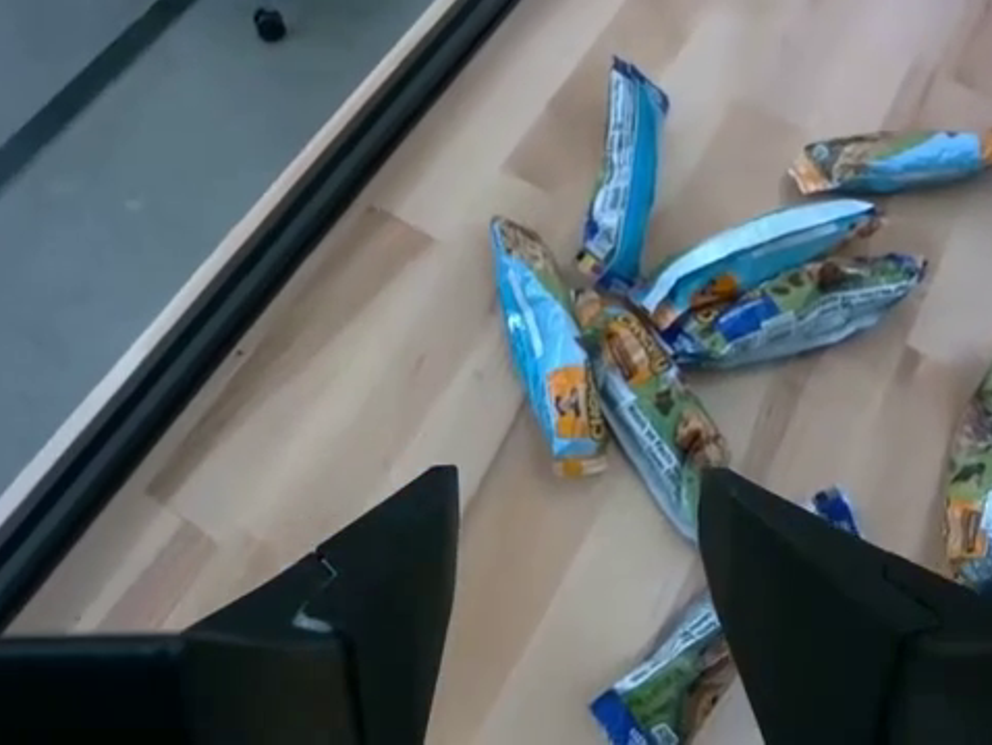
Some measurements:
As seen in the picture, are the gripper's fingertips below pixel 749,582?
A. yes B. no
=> B
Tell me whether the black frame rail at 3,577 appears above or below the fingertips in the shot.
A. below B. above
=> A
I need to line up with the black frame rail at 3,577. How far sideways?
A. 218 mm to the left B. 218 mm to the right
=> A
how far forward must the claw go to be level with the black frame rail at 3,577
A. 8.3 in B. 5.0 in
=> B
